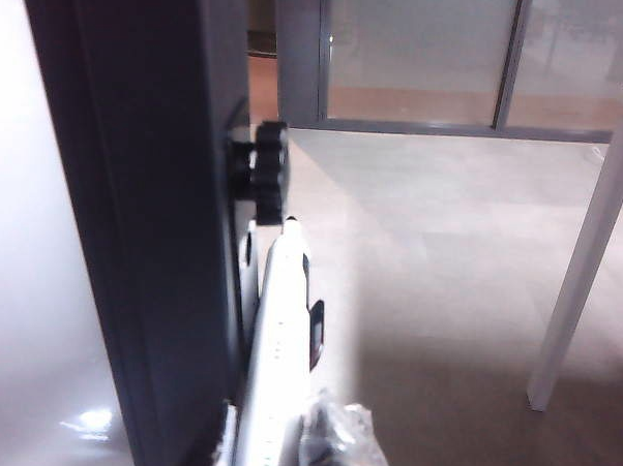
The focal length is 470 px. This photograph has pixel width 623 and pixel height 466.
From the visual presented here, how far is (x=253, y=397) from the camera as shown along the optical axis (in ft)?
0.35

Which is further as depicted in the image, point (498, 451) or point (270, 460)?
point (498, 451)

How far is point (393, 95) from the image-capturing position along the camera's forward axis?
263.7 cm

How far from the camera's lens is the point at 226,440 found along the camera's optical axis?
0.279 feet

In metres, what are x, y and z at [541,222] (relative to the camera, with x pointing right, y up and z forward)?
(0.959, 0.043, 1.958)

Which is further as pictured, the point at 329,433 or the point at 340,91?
the point at 340,91

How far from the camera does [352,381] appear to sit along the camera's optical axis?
1242 mm

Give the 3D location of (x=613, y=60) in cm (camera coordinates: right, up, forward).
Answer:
(161.1, 92.3, 249.4)

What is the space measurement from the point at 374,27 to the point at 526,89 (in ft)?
3.02

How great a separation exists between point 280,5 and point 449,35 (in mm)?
887

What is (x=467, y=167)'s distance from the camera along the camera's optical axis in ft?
7.94

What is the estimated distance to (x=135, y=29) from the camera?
0.08 metres

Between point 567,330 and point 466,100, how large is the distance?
1880mm

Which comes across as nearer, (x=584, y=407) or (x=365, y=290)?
(x=584, y=407)

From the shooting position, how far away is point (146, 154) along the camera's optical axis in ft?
0.30

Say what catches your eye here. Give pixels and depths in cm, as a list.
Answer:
- white table leg [585, 273]: 97.5 cm
- black knob [264, 168]: 10.3 cm
- marker pen [277, 335]: 12.1 cm

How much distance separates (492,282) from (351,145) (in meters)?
1.32

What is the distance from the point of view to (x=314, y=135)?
280.4cm
